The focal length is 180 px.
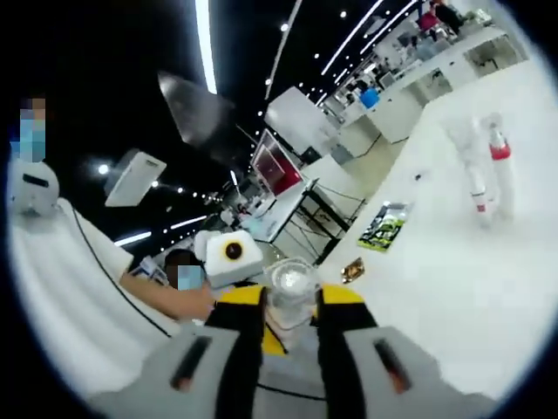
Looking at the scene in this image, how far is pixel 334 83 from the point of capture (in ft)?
16.03

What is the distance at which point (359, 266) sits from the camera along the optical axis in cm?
39.7

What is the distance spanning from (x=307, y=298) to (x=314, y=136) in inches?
195.12

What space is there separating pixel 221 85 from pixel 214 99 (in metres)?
3.12

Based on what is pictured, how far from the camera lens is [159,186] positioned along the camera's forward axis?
10.656ft

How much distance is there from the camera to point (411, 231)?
33.6 cm

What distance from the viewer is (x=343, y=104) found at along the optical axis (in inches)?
189.02

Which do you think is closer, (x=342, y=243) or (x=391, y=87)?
(x=342, y=243)

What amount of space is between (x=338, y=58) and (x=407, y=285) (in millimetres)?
6574

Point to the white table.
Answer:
(453, 288)

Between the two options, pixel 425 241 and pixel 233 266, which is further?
pixel 425 241

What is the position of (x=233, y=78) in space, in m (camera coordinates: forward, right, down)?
(2.775, -1.091, -2.405)

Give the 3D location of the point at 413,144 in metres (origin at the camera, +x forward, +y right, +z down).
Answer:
(0.588, 0.499, -0.244)

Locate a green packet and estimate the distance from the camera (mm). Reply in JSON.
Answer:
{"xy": [383, 227], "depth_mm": 430}

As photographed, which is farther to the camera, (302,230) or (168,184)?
(168,184)

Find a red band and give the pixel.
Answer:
(500,152)

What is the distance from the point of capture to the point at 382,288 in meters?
0.30

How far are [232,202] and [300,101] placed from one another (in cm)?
355.9

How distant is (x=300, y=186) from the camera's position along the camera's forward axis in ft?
2.16

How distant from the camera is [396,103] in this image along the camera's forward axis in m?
2.12
